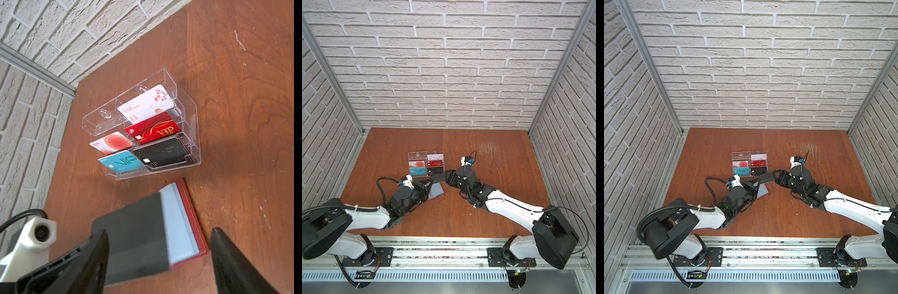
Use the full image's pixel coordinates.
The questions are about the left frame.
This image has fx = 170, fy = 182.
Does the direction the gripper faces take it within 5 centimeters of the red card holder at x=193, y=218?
no
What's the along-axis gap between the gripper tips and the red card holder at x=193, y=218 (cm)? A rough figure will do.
10 centimeters
